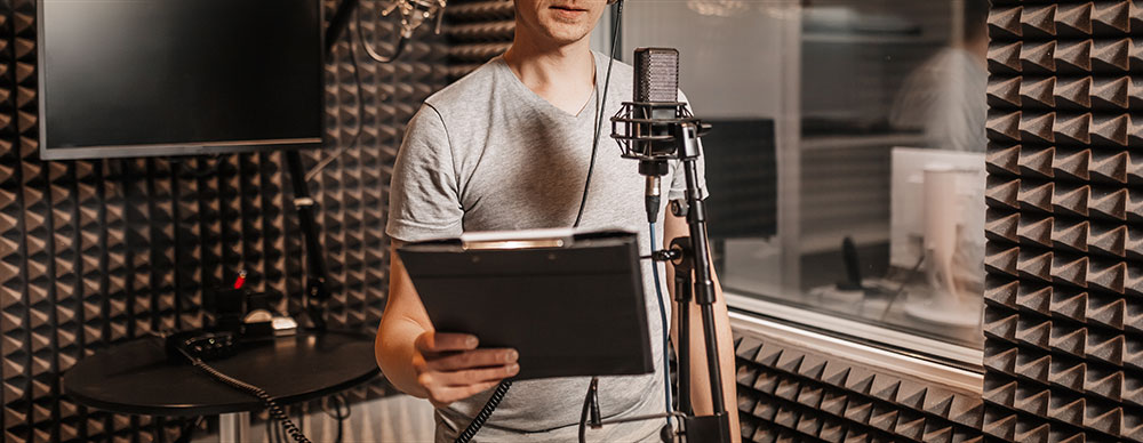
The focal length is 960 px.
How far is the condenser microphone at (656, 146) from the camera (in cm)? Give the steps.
Edge pixels: (672, 48), (649, 222)
Real span across the view ~ 20.3 cm
Span in the image = sqrt((672 - 649)**2 + (222 - 48)**2) = 176 px
Distance from the camera = focal length * real span / span in the image = 960 * 20.3 / 176 = 110.7 cm
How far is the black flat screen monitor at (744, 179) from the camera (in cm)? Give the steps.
Edge pixels: (738, 119), (744, 238)
Real span across the view ~ 33.2 cm
Span in the image = sqrt((744 - 738)**2 + (238 - 119)**2) = 119 px
Distance from the camera = focal length * real span / span in the image = 960 * 33.2 / 119 = 267.8 cm
